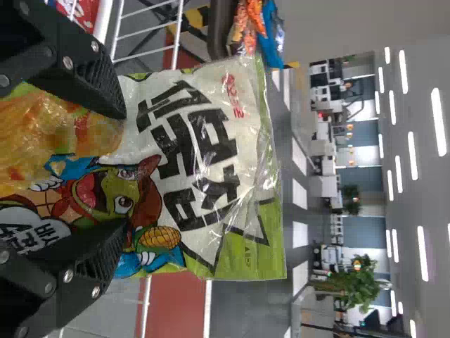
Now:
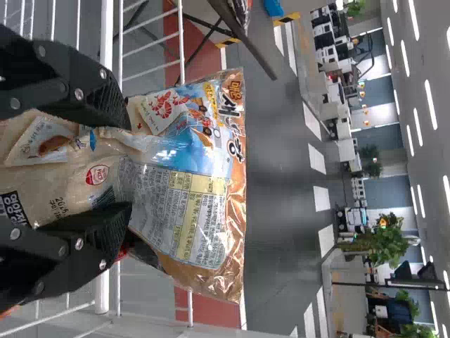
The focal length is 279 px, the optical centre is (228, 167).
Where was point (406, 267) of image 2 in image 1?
[375, 316]
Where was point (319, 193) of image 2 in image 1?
[298, 229]
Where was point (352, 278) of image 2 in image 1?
[321, 321]
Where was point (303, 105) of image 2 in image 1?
[292, 140]
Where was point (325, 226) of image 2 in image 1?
[300, 263]
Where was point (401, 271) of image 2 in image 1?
[370, 320]
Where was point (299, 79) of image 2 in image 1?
[292, 114]
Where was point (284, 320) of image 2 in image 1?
out of view
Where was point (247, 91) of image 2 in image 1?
hidden
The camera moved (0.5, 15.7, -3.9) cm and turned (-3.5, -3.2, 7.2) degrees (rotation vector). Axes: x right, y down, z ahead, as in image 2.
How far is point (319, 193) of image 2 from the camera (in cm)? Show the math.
Same point in image 1: (298, 229)
Lens distortion: small
With the camera's turn undone = (298, 229) rotated by (3.5, 3.2, -7.2) degrees = (320, 202)
Parallax in y = 202 − 193 = 9 px, too small to triangulate
Estimated depth ≈ 555.5 cm
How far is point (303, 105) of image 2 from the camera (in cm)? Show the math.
Same point in image 1: (292, 140)
Lens distortion: small
With the camera's turn undone = (292, 140) rotated by (3.5, 3.2, -7.2) degrees = (304, 113)
Parallax in y = 113 − 105 = 8 px, too small to triangulate
Estimated depth ≈ 544.5 cm
